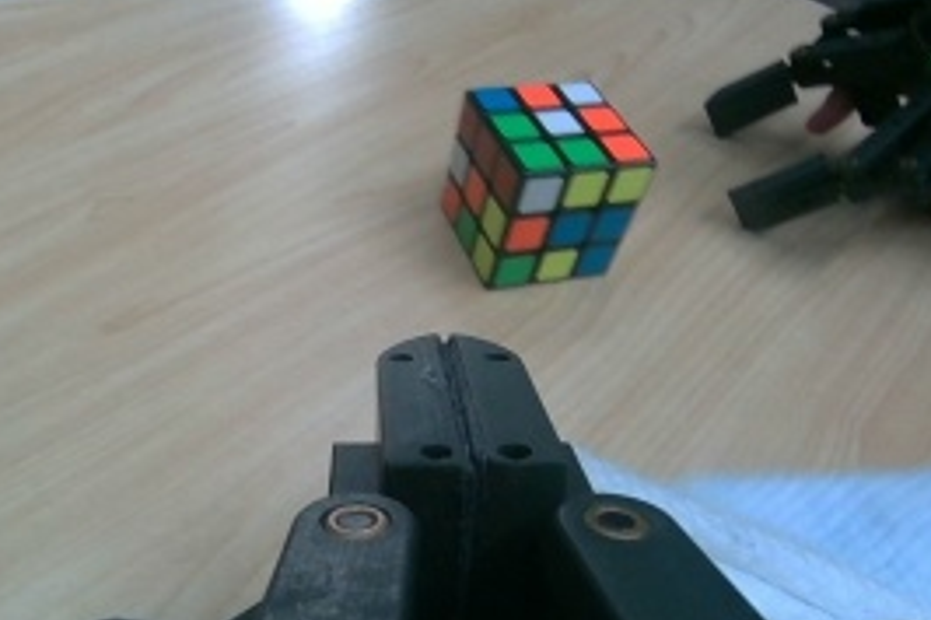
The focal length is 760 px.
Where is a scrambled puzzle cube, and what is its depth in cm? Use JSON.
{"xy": [554, 162], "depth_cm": 26.7}
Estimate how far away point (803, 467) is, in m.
0.27
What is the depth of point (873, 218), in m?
0.36
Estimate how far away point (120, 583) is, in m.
0.21
